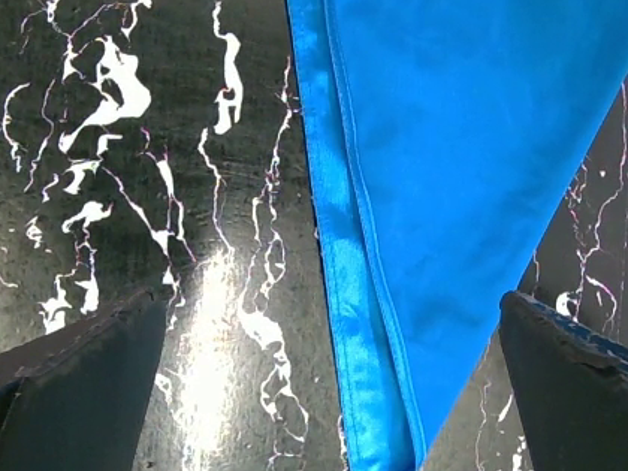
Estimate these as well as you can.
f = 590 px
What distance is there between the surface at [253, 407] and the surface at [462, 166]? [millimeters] About 188 mm
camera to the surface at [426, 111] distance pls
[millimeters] About 347 mm
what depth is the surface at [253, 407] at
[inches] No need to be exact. About 12 in
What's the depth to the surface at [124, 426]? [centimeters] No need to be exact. About 12 cm
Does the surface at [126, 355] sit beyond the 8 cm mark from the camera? Yes
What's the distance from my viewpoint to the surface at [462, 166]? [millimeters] About 357 mm
